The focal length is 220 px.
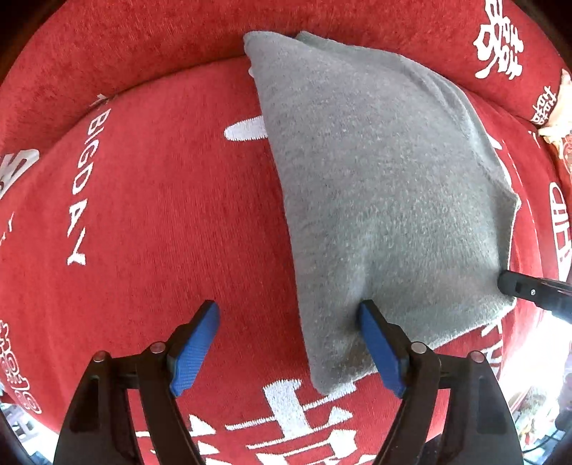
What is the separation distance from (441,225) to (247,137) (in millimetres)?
148

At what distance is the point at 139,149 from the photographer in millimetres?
149

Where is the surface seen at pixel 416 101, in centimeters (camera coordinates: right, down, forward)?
(10.7, -11.7, 13.0)

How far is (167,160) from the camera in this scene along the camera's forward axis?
5.80 inches

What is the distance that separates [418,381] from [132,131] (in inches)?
10.43

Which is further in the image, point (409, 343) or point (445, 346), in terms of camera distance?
point (445, 346)

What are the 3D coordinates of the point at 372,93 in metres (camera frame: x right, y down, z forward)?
(0.060, -0.105, 0.121)

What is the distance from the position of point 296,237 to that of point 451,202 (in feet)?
0.34

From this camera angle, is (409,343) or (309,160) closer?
(409,343)

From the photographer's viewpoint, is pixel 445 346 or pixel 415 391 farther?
pixel 445 346

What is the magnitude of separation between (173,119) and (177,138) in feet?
0.09

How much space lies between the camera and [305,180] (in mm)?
110

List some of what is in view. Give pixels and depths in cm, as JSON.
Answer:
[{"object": "red printed cover", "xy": [149, 221], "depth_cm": 13.9}]

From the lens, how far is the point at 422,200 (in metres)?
0.11

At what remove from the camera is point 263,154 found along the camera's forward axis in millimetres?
150

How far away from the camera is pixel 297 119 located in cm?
11.4

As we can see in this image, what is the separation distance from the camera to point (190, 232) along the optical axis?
13.9 cm

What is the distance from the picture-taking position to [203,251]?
0.449ft
